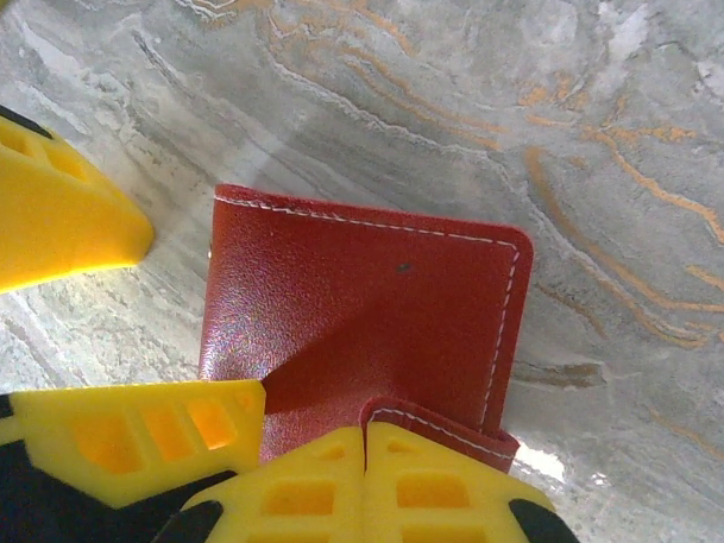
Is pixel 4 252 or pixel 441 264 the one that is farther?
pixel 4 252

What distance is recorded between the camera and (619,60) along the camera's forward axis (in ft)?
0.297

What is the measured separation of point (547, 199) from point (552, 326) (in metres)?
0.028

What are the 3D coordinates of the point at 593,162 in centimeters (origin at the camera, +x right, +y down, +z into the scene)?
(4.8, -2.2, 9.5)

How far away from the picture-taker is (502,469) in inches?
3.90

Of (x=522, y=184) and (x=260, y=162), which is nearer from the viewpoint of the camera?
(x=522, y=184)

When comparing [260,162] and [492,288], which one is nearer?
[492,288]

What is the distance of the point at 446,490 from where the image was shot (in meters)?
0.072

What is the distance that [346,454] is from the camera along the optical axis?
0.078 meters

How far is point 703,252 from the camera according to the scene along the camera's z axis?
0.299 ft

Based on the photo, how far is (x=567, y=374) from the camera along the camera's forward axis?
0.104 m

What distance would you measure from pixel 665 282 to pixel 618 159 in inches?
1.05

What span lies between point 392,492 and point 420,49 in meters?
0.090

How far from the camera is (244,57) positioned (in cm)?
11.8

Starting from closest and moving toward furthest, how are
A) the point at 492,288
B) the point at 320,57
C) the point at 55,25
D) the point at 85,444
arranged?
1. the point at 85,444
2. the point at 492,288
3. the point at 320,57
4. the point at 55,25

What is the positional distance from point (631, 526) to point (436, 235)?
81 mm

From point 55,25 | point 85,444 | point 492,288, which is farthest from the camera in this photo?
point 55,25

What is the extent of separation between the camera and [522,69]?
9.7 centimetres

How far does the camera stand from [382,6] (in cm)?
10.4

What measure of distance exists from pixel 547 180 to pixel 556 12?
0.109 ft

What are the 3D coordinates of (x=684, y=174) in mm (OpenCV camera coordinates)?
(63, -19, 90)

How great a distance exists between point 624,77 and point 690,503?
0.091 meters

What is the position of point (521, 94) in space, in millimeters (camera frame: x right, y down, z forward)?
(34, -37, 98)
